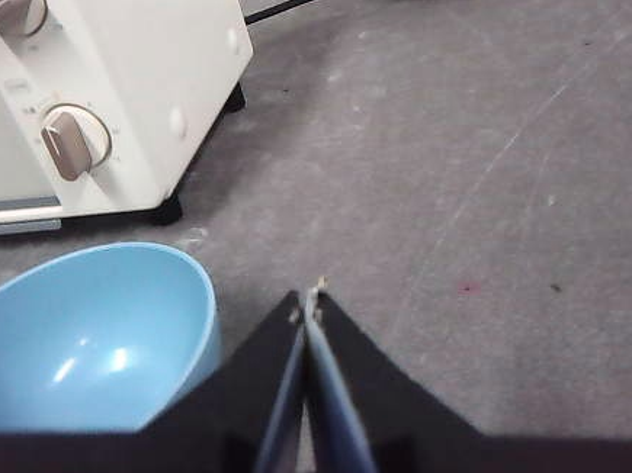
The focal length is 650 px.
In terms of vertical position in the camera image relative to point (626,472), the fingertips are further up.
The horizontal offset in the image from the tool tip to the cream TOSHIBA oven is 131 millimetres to the left.
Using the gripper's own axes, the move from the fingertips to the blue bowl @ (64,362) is 108 millimetres to the left, 111 millimetres down and 131 millimetres forward.
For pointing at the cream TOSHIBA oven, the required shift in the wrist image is up.
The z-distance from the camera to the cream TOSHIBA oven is 318 millimetres.
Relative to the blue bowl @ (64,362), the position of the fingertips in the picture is higher.
